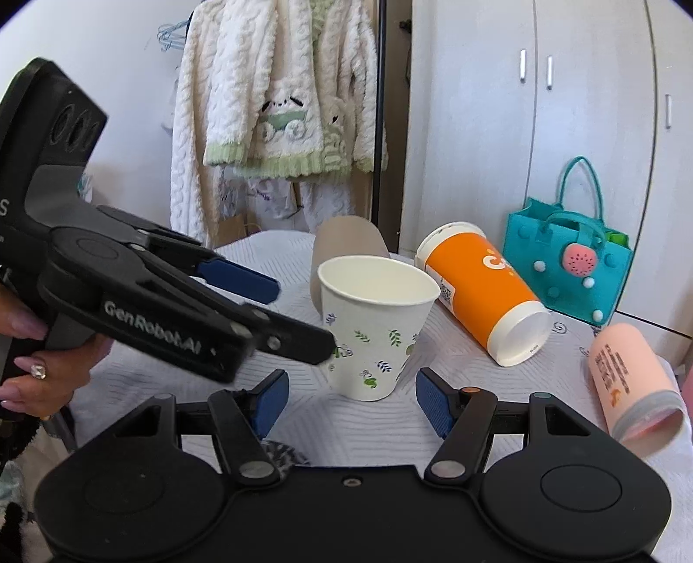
Along the viewing direction, how far away is the spot at 74,279?
1: 3.4 cm 2: 1.6 cm 3: 14.6 cm 4: 7.0 cm
Answer: 4
Along the viewing direction, how far away is the spot at 127,253?
1: 5.4 cm 2: 2.8 cm 3: 1.4 cm 4: 10.4 cm
Answer: 4
Along the viewing direction, how far away is the spot at 126,289?
1: 3.4 cm 2: 12.0 cm 3: 7.9 cm 4: 5.2 cm
Answer: 3
Along the viewing direction, how far away is the spot at 530,424?
1: 22.2 cm 2: 40.7 cm 3: 6.6 cm 4: 12.2 cm
Answer: 3
Along the viewing direction, how far away is the spot at 571,100?
1: 58.0 cm 2: 40.9 cm
Answer: 1
Along the viewing direction, how far away is the spot at 481,440?
1: 12.4 cm 2: 6.2 cm
Answer: 2
